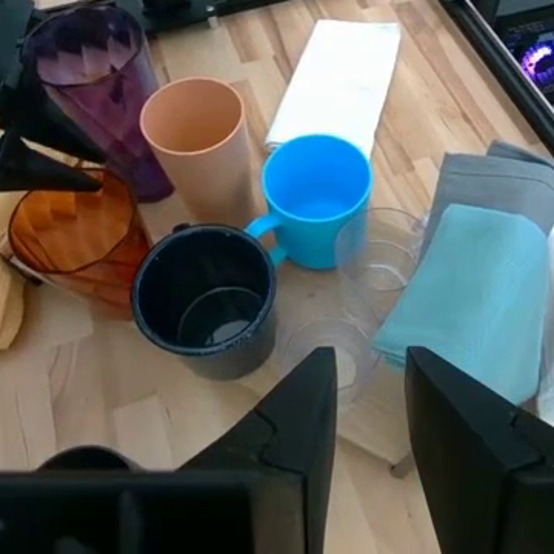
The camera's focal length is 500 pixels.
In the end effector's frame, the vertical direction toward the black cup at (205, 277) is down.
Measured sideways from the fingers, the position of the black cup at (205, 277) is 4.7 inches to the left.
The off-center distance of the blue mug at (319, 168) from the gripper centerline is 0.9 inches to the left.
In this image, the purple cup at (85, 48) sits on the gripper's left.
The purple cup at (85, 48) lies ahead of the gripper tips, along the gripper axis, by 13.0 inches.
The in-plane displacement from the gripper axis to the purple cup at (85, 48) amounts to 8.0 inches to the left and 3.5 inches up.
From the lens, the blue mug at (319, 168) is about 17.3 inches away.
